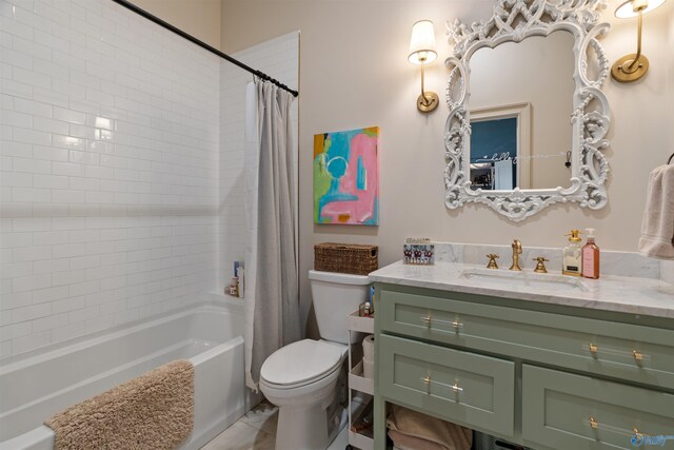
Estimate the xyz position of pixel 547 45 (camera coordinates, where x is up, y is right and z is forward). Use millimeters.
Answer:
(857, 1006, 1486)

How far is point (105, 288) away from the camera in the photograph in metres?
1.91

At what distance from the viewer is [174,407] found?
142cm

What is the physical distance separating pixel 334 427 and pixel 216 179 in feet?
6.62

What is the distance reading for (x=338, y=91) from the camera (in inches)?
80.7

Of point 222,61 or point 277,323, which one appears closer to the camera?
point 277,323

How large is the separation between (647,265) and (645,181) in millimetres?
355

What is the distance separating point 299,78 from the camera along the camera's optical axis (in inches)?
86.9

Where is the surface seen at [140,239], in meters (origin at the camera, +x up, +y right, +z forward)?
(-0.10, -1.33, 2.10)

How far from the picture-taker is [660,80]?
1292 millimetres

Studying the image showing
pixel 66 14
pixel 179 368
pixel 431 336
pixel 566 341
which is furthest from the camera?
pixel 66 14

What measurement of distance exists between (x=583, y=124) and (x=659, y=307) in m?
0.89

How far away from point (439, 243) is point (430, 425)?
86 cm

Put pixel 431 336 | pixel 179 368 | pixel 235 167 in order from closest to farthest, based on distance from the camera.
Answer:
pixel 431 336, pixel 179 368, pixel 235 167

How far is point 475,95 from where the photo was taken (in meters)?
1.65

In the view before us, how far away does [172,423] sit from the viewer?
1.41 m

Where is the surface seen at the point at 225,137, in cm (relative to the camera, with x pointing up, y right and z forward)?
(73, -93, 260)

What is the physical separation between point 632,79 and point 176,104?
2.66 m

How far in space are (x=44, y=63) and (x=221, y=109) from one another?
115 centimetres

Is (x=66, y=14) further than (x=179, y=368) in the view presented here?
Yes

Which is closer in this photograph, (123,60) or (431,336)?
(431,336)

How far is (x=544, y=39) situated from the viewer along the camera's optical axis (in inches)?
58.6

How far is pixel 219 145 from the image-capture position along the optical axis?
2.63m
